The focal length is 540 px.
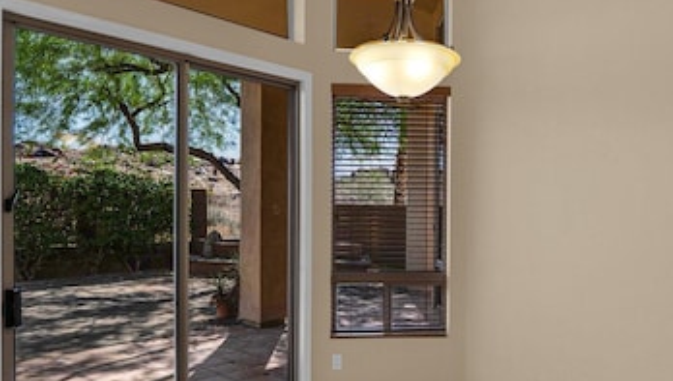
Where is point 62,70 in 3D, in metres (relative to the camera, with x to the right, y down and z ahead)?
(-1.44, -0.63, 3.12)

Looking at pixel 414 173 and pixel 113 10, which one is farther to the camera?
pixel 414 173

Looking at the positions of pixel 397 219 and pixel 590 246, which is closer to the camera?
pixel 590 246

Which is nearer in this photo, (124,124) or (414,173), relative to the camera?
(124,124)

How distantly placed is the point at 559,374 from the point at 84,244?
307 cm

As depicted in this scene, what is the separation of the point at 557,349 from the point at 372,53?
2.42m

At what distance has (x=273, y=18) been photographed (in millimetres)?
4063

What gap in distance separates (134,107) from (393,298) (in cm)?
222

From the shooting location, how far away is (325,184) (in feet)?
13.4

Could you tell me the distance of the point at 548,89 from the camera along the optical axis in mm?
3615

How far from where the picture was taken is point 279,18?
410 centimetres

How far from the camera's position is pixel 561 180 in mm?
3522

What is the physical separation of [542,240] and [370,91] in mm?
1669

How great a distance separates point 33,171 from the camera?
119 inches

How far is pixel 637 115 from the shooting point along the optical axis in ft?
10.4

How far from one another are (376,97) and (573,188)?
5.20 ft

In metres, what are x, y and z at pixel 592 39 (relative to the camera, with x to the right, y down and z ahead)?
(1.69, -0.99, 3.40)

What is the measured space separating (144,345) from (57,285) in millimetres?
642

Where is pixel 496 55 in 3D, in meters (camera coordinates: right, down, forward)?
(1.19, -0.99, 3.90)

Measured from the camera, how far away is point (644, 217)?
312cm

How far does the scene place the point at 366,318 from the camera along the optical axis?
4.14 meters
